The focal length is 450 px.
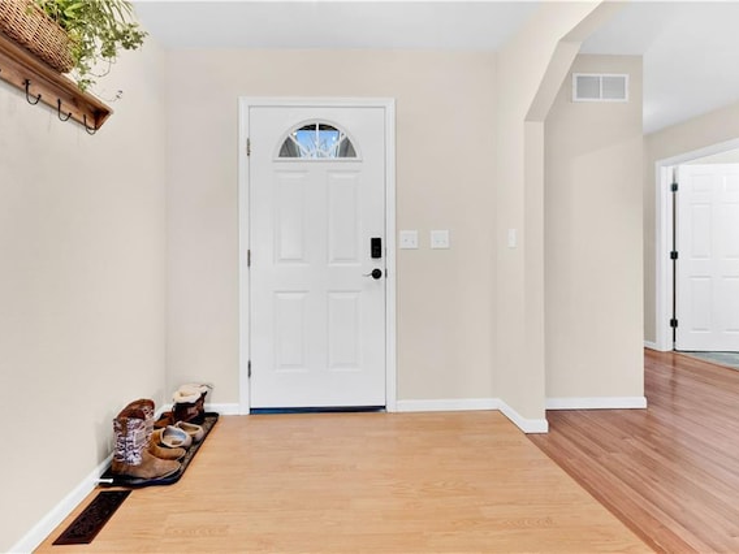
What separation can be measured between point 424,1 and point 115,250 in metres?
2.02

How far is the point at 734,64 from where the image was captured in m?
3.37

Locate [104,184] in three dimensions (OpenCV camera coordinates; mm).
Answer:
(-1206, -423, 2003)

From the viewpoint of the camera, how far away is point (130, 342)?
2.27 m

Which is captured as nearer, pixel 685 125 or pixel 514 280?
pixel 514 280

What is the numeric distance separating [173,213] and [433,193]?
1.67 meters

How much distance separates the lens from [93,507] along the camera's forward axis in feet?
5.70

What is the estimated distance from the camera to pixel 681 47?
305 centimetres

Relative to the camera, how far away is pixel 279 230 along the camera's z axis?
2.88m

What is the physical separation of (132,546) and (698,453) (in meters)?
2.60

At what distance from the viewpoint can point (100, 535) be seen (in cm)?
157

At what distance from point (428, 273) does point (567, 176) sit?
1.12 meters

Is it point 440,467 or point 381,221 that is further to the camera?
point 381,221

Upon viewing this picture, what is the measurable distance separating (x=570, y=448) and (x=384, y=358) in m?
1.15

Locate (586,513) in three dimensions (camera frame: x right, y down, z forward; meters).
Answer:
(0.83, 0.90, 1.76)

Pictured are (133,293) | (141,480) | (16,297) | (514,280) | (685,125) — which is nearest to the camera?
(16,297)

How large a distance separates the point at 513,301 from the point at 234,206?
1828 mm

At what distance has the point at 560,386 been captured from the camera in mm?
3057

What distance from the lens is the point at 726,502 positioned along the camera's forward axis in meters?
1.87

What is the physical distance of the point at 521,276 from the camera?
2.66 metres

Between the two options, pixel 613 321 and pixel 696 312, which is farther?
pixel 696 312

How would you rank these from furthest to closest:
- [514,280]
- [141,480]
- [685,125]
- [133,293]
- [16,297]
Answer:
1. [685,125]
2. [514,280]
3. [133,293]
4. [141,480]
5. [16,297]

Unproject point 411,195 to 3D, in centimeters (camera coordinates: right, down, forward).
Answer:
(27, -53, 293)
